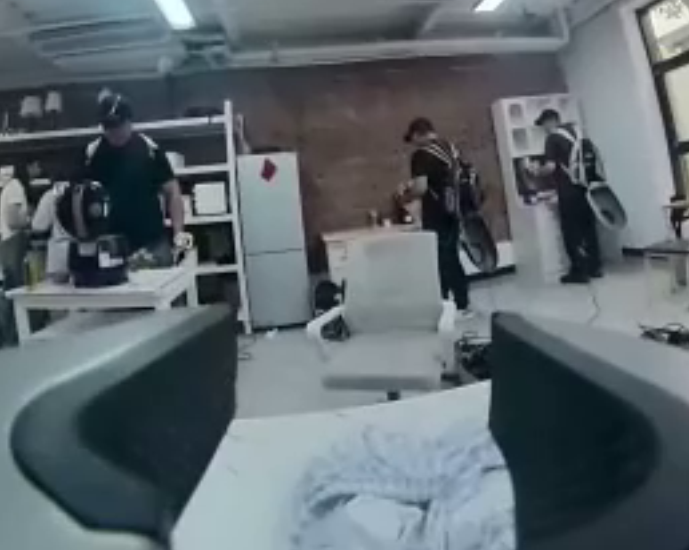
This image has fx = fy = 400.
The depth of the point at (591, 22) is 3.33 m.
Of the point at (281, 351) and the point at (372, 137), the camera is farther from the point at (372, 137).
The Euclidean distance from the point at (86, 209) to the point at (65, 46) measures 2.60 m.
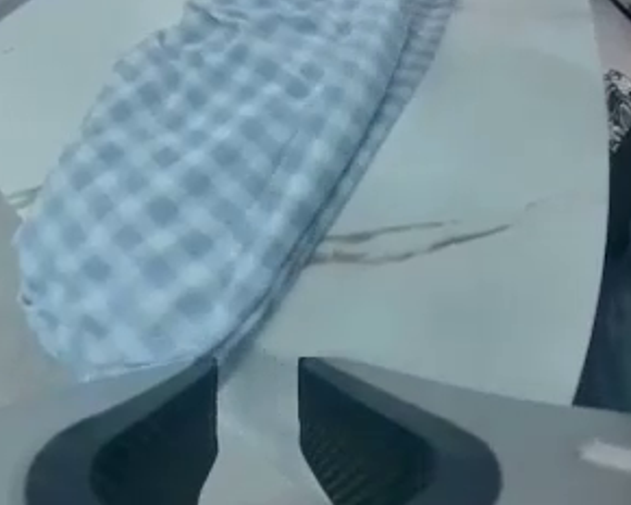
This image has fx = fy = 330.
The depth of the point at (159, 316) is 0.14 m.
Of the point at (458, 155) and the point at (279, 427), the camera is farther from the point at (458, 155).
The Euclidean distance from the point at (42, 142) to the point at (159, 316) measures 0.17 m.
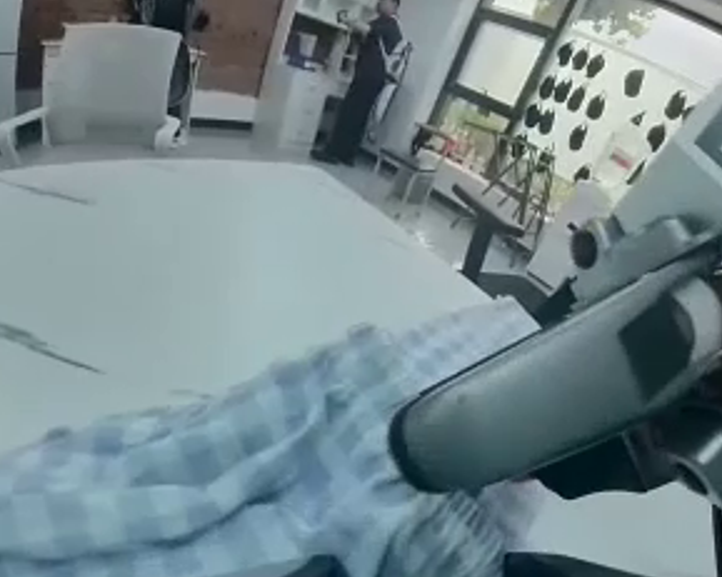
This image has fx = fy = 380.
The depth of the point at (630, 310) is 0.09 m.
Of the point at (246, 66) and the point at (628, 480), the camera is farther from the point at (246, 66).
The Euclidean distance from the point at (630, 310) to the point at (705, 241) measures 0.03 m.
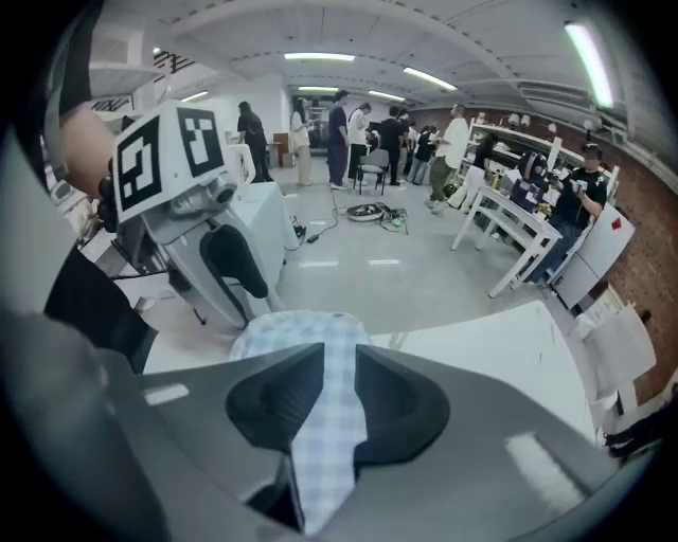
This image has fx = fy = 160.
The depth of the point at (299, 404) is 0.08 m.
Of the point at (293, 361) and the point at (413, 318), the camera is farther from the point at (413, 318).
The Euclidean distance from the point at (338, 138) to the point at (413, 318) measures 2.73 m.
